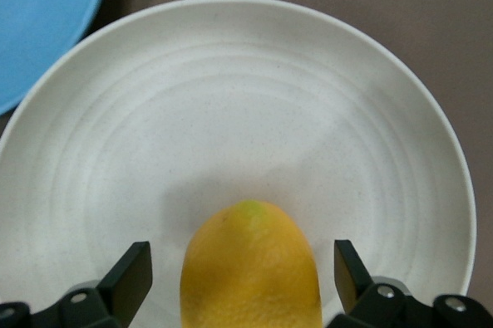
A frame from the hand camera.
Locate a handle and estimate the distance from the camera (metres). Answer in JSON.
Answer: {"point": null, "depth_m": null}
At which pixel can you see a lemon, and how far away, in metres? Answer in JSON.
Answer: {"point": [249, 270], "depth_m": 0.12}
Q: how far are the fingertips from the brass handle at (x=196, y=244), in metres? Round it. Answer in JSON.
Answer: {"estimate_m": null}
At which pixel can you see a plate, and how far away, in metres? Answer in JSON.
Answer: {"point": [245, 95], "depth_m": 0.15}
